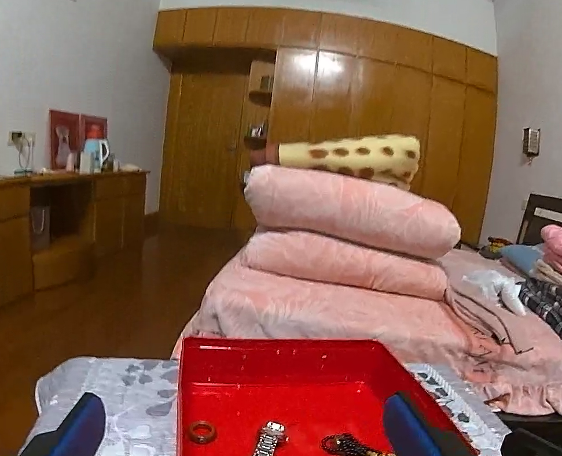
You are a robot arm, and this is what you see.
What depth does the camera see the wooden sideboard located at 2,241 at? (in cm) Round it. 127 cm.
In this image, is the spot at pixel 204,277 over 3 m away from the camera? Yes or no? No.
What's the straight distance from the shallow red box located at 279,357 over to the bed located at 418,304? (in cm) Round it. 70 cm.
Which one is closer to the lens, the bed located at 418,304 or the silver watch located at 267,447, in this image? The silver watch.
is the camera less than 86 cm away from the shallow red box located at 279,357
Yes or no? Yes.
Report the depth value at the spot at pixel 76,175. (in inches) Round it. 71 in.
